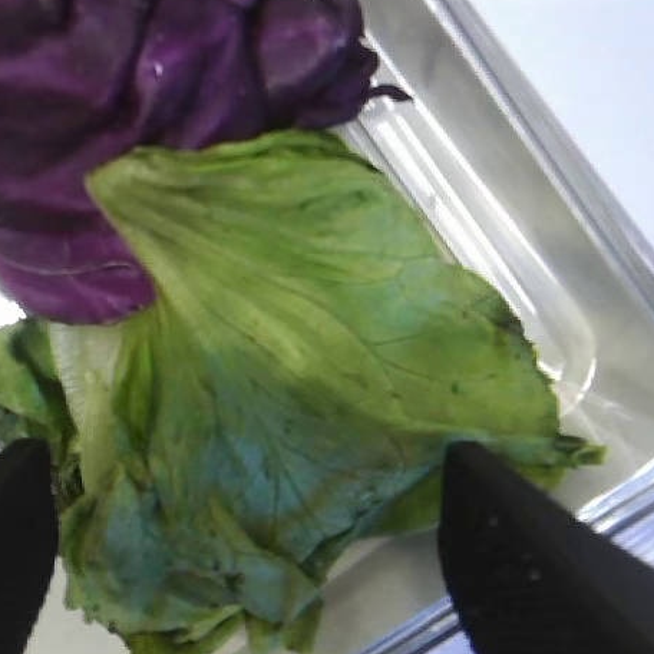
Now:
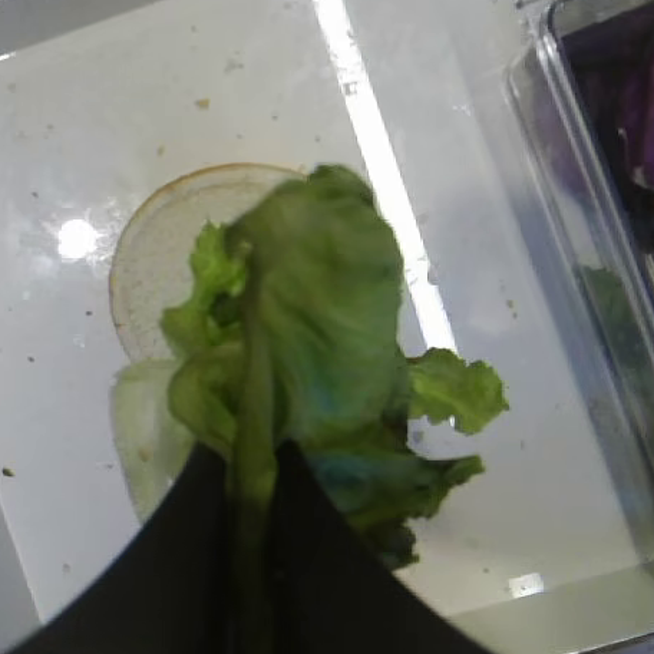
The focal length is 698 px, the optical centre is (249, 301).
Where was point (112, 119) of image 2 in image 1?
out of view
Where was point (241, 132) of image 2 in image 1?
out of view
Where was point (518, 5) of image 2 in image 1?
out of view
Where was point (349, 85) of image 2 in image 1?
out of view
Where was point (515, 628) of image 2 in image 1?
out of view
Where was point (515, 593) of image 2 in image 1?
out of view
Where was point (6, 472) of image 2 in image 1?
out of view
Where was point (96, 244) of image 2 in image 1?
out of view
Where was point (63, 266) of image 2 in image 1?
out of view
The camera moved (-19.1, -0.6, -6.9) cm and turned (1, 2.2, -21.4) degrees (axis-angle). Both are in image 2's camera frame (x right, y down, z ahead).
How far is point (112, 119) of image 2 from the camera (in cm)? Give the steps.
In image 1: out of view, so can't triangulate
Estimated depth ~ 24.3 cm
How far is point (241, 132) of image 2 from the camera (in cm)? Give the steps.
In image 1: out of view, so can't triangulate
Estimated depth ~ 24.1 cm
